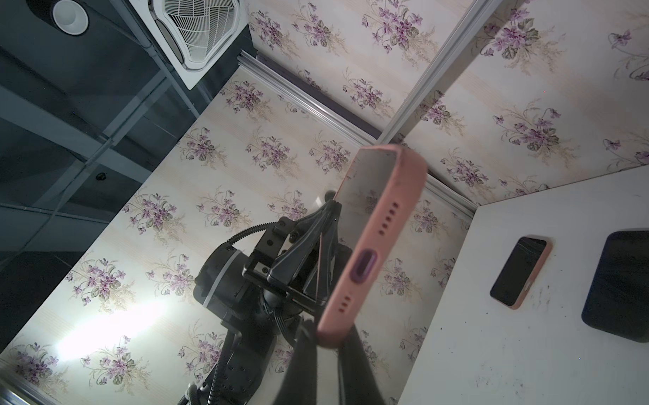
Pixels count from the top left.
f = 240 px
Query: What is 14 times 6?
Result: 14 times 6 is 84.
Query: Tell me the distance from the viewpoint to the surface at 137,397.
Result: Roughly 0.623 metres from the viewpoint.
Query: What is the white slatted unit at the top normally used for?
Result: It is normally used for moving air in or out of a room.
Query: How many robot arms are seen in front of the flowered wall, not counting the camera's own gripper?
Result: There is one robot arm in front of the wall.
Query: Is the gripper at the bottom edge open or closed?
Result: Closed or nearly closed.
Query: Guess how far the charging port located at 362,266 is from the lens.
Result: Its depth is about 0.078 metres.
